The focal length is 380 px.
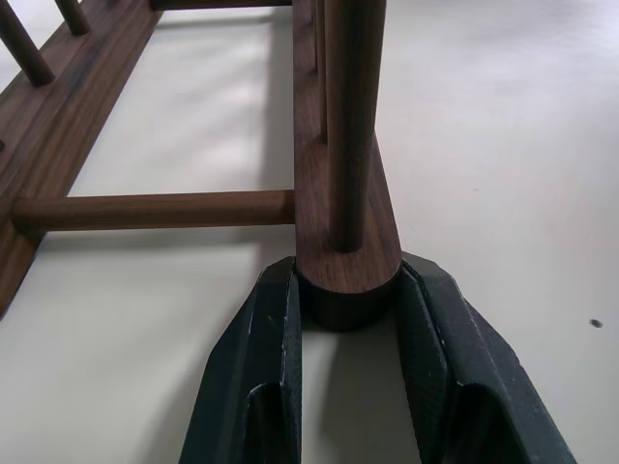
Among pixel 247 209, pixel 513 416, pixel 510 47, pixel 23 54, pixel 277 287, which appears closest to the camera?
pixel 513 416

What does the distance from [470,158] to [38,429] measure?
140mm

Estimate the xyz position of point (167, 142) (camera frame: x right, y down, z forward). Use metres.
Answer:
(-0.053, -0.034, 0.143)

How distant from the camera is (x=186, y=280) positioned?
104 millimetres

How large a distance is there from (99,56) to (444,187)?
0.466ft

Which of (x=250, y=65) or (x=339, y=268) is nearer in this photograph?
(x=339, y=268)

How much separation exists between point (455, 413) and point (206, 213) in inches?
2.82

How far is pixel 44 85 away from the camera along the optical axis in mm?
136

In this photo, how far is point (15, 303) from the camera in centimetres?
10.3

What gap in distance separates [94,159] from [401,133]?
114 millimetres

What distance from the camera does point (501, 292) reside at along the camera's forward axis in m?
0.097

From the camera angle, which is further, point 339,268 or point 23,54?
point 23,54

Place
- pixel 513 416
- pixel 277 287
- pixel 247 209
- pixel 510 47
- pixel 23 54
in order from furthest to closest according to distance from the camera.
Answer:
pixel 510 47, pixel 23 54, pixel 247 209, pixel 277 287, pixel 513 416

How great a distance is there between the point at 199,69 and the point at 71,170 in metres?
0.079

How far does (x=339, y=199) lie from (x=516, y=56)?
5.79 inches

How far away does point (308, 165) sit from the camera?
0.102 meters

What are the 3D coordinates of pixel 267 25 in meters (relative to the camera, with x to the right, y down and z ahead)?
(-0.022, -0.110, 0.200)

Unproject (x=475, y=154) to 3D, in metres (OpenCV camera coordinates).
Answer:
(0.056, -0.027, 0.129)

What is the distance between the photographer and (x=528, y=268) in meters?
0.101

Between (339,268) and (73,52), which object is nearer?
(339,268)

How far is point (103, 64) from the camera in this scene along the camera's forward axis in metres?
0.152

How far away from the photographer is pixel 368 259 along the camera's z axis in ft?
0.266

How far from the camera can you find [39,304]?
4.03 inches
